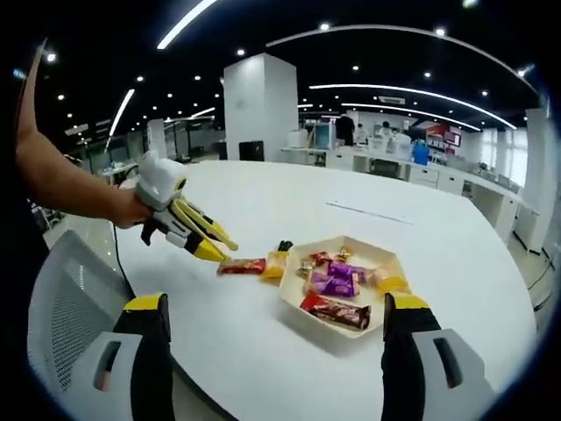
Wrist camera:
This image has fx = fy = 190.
- How far away does point column 328, row 170 sit from the point where this was shot?
- About 113.1 centimeters
- If I'm looking through this camera, how far away is point column 219, row 319?
- About 22.3 centimeters
- distance from camera to point column 377, row 116?
- About 490.7 centimeters
- Range to point column 230, row 281?
- About 29.7 centimeters
- Point column 322, row 273 — depth?
- About 29.2 centimeters
- What is the distance between the camera and point column 173, row 210?
- About 26.8 centimeters
